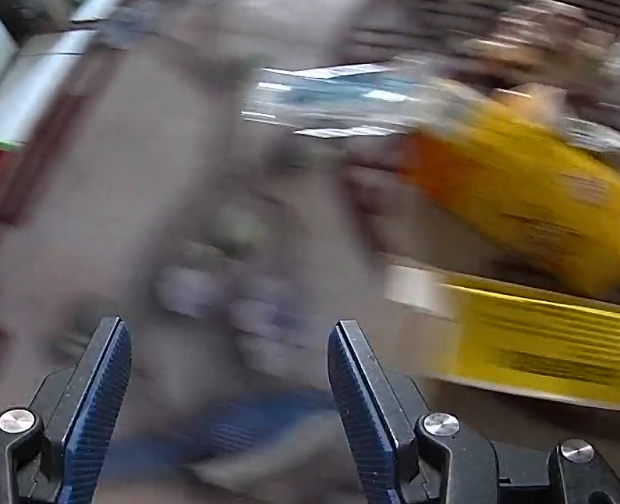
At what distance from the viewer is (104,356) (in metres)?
0.097

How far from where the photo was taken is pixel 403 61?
1.047 feet

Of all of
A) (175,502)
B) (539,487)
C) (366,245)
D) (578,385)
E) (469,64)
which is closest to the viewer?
(539,487)

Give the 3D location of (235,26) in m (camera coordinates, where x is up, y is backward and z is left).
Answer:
(0.181, -0.355, 0.056)

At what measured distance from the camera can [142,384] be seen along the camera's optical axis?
0.243 m

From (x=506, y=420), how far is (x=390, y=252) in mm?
110

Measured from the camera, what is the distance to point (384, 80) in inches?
10.72

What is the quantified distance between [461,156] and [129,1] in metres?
0.356

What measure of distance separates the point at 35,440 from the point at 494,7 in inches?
15.92

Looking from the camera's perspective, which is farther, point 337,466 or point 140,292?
point 140,292

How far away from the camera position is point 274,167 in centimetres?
29.2

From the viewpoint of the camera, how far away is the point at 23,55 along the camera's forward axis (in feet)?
5.195

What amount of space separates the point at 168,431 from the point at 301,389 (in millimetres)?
72

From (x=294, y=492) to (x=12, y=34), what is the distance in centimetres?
212.5

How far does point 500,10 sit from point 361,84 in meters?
0.170

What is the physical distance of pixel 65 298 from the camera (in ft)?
0.881

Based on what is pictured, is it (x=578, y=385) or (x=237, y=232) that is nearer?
(x=578, y=385)

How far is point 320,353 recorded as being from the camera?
242 millimetres

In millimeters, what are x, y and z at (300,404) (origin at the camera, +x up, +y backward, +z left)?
(-76, -232, 3)

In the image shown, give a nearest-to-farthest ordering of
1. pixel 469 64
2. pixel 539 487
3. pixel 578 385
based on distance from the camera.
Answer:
pixel 539 487 → pixel 578 385 → pixel 469 64

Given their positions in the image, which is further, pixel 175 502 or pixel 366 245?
pixel 366 245

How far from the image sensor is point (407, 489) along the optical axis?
0.245ft

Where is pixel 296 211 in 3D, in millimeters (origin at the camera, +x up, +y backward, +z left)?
(23, -277, 8)
